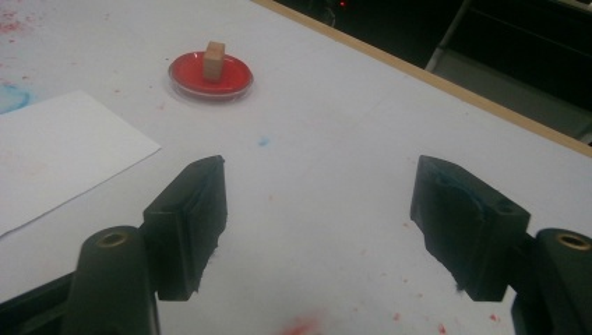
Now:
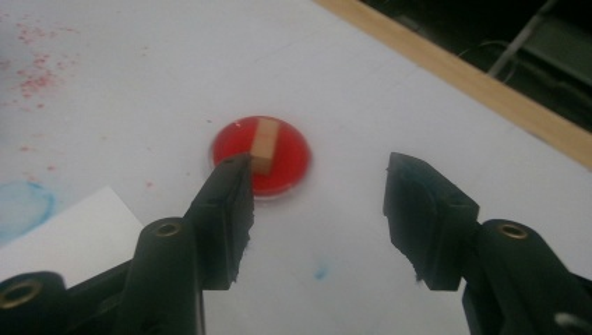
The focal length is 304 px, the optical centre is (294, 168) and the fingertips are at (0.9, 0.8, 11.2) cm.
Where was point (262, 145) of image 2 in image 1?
[212, 54]
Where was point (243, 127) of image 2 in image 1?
[196, 56]
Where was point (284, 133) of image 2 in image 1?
[230, 61]
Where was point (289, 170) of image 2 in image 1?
[235, 82]
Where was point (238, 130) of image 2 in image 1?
[192, 58]
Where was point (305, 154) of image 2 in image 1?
[247, 74]
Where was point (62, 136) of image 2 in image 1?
[34, 59]
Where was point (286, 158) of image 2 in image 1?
[233, 75]
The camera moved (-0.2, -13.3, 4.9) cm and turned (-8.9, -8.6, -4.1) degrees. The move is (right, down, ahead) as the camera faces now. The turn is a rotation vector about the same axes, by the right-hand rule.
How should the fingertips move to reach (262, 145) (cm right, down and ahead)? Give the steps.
Same point in image 1: (212, 54)
Lens distortion: small
Corrected for the turn = (212, 54) rotated by (8.9, 8.6, 4.1) degrees = (266, -4)
Disparity in y = -4 - 145 = -149 px
Pixels from centre = -4 - 168 = -172 px
Depth = (focal length * move down - pixels from centre * move ahead) / disparity = (304 * (-13.3) - (-172) * 4.9) / (-149) = (-4043.2 - (-842.8)) / (-149) = -3200.4 / (-149) = 21.5 cm
Right of the camera = (x - centre x) * depth / focal length = (262 - 294) * 21.5 / 304 = -2.3 cm
Down from the camera = (y - centre y) * depth / focal length = (145 - 168) * 21.5 / 304 = -1.6 cm
From the fingertips = (right, down, depth) - fingertips = (-2.3, -1.6, 21.5) - (0.9, 0.8, 11.2) = (-3.2, -2.4, 10.3) cm
Would the fingertips close on that exact spot? no
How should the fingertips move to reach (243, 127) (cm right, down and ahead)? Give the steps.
Same point in image 1: (196, 56)
Lens distortion: small
Corrected for the turn = (196, 56) rotated by (8.9, 8.6, 4.1) degrees = (249, -2)
Disparity in y = -2 - 127 = -129 px
Pixels from centre = -2 - 168 = -170 px
Depth = (focal length * move down - pixels from centre * move ahead) / disparity = (304 * (-13.3) - (-170) * 4.9) / (-129) = (-4043.2 - (-833)) / (-129) = -3210.2 / (-129) = 24.9 cm
Right of the camera = (x - centre x) * depth / focal length = (243 - 294) * 24.9 / 304 = -4.2 cm
Down from the camera = (y - centre y) * depth / focal length = (127 - 168) * 24.9 / 304 = -3.4 cm
From the fingertips = (right, down, depth) - fingertips = (-4.2, -3.4, 24.9) - (0.9, 0.8, 11.2) = (-5.1, -4.2, 13.7) cm
Would the fingertips close on that exact spot? no
